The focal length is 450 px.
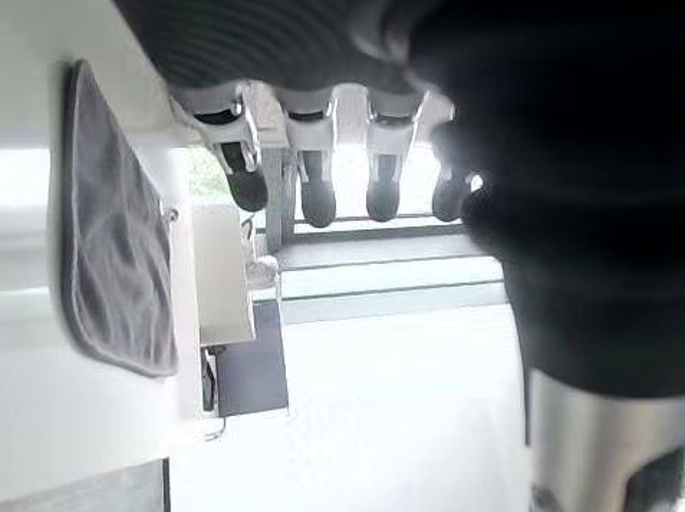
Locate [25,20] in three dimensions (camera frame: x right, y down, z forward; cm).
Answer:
(-18.6, -13.7, 29.8)

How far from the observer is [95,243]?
34.4 cm

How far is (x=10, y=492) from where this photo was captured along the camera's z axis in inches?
8.37

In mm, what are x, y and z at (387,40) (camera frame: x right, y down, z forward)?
(8, -36, 81)

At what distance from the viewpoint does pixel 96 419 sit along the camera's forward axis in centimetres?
31.7

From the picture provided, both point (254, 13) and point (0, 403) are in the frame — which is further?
point (0, 403)

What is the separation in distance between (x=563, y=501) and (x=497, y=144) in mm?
59

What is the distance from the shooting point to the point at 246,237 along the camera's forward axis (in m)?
0.971

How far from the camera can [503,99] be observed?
0.068m

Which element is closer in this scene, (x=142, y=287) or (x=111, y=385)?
(x=111, y=385)

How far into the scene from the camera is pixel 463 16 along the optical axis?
0.067 m

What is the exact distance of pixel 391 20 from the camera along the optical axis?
75 millimetres

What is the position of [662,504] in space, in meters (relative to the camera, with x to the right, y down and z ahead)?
(0.051, 0.039, 0.063)

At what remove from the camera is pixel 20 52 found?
0.945 ft

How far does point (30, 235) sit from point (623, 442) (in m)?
0.302

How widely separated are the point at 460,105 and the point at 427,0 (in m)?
0.015

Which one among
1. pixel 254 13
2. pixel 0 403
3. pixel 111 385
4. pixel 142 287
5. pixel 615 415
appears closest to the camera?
pixel 615 415

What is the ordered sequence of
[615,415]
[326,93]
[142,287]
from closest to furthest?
[615,415] → [326,93] → [142,287]

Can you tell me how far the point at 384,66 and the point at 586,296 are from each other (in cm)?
7.4

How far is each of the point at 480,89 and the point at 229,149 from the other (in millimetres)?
115

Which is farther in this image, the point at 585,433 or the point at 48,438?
the point at 48,438

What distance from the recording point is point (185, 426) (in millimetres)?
564

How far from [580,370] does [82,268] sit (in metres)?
0.328
